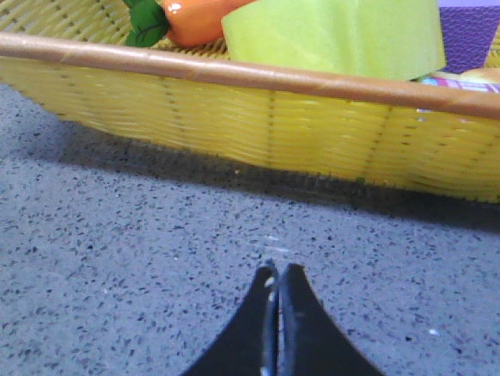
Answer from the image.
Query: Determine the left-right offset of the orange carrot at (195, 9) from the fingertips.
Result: left: 58 mm
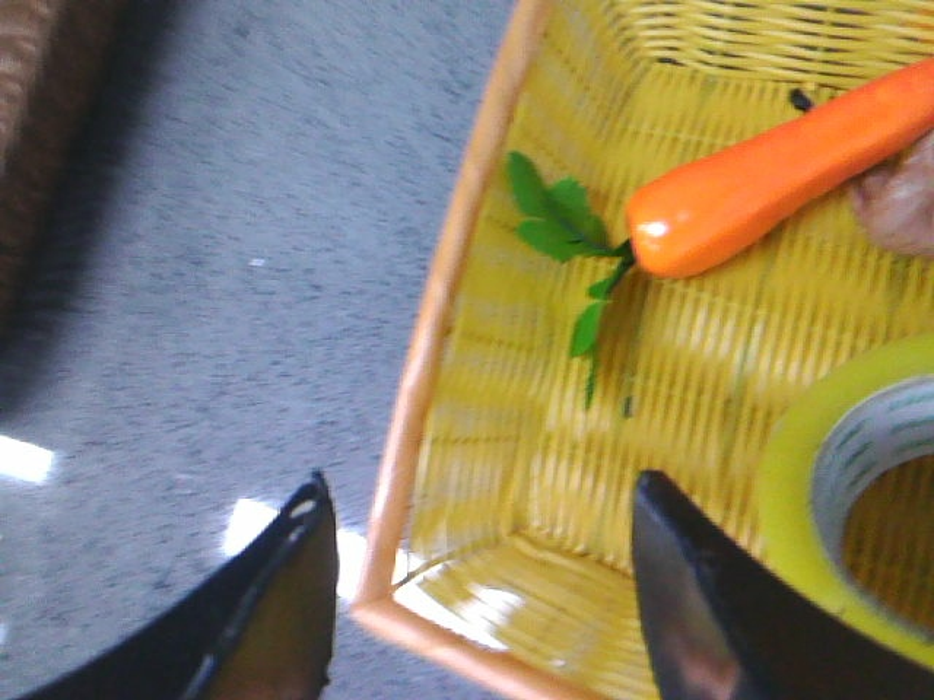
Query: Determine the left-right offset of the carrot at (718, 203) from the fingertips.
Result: right: 93 mm
